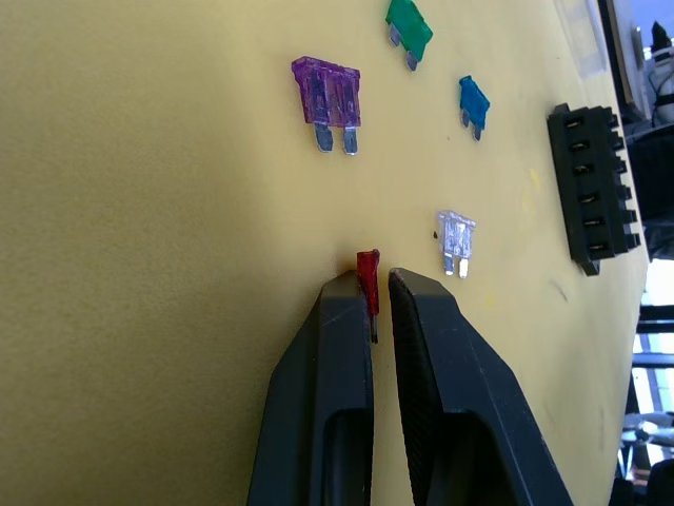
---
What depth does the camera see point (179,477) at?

0.063 m.

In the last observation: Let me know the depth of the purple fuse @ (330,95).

0.095 m.

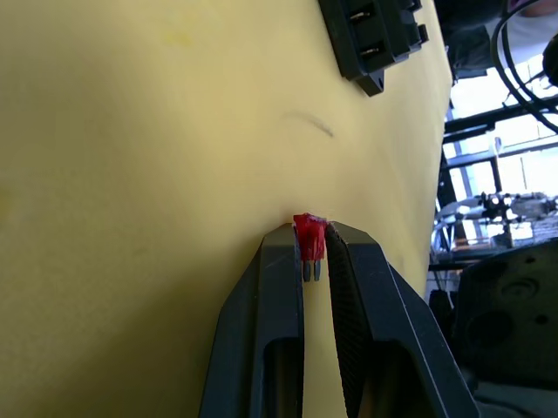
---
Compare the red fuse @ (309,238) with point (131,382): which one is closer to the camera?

Point (131,382).

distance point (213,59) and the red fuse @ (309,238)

0.054 m.

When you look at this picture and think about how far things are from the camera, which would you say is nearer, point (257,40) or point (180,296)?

Point (180,296).

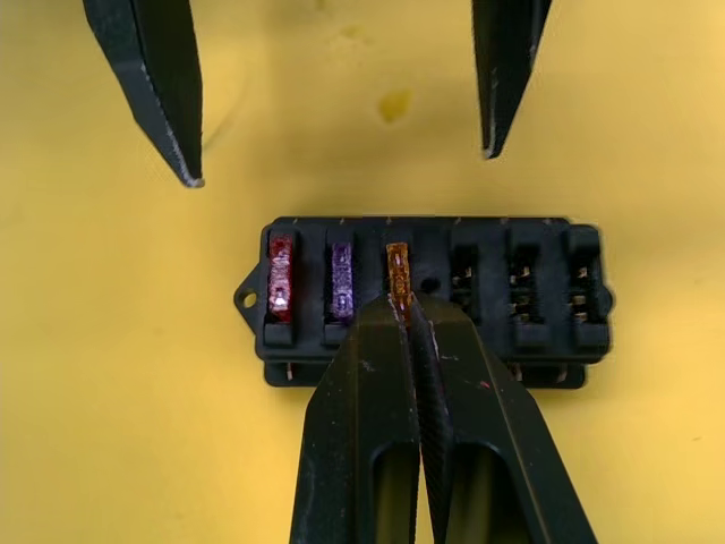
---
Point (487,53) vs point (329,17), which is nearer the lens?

Point (487,53).

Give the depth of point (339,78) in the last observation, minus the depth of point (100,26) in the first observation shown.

0.089 m.

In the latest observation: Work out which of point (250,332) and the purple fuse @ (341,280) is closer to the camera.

The purple fuse @ (341,280).

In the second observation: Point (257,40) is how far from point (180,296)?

0.078 m.

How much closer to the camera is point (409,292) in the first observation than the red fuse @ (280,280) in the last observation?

0.023 m.

